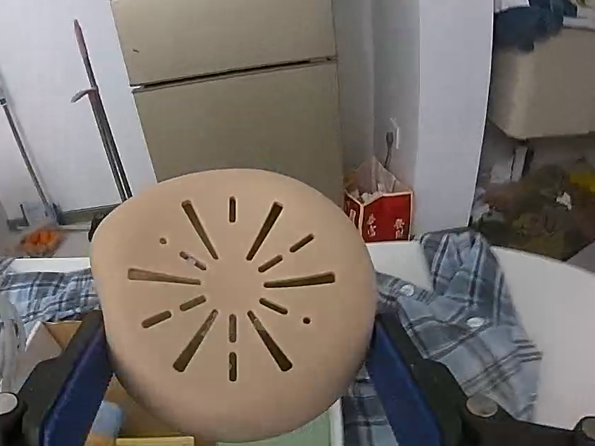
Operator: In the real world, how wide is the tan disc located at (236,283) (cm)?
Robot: approximately 7 cm
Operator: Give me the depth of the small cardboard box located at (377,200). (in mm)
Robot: approximately 1308 mm
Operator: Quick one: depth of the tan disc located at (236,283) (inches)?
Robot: approximately 4 in
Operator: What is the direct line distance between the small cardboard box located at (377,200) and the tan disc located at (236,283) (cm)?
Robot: approximately 127 cm
